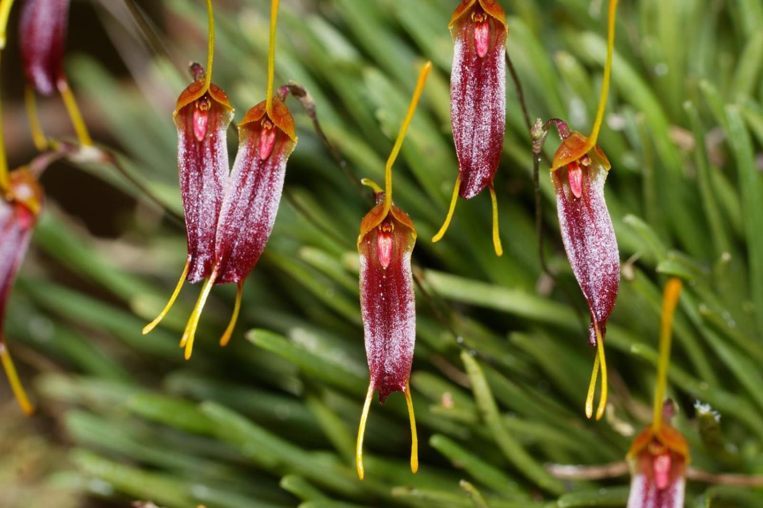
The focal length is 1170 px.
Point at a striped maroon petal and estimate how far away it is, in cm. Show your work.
Location: (202, 169)
Opposite edges: (201, 279), (202, 75)
Size in pixels = sqrt((202 - 201)^2 + (279 - 75)^2) = 204 px
True size: about 1.7 cm
Distance from the camera = focal length * true size / size in pixels = 1170 * 1.7 / 204 = 9.8 cm
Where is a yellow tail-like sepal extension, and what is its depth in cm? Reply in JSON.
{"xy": [362, 433], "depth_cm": 8.8}
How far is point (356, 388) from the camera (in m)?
0.119
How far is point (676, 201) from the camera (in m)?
0.126
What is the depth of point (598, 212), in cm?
9.2
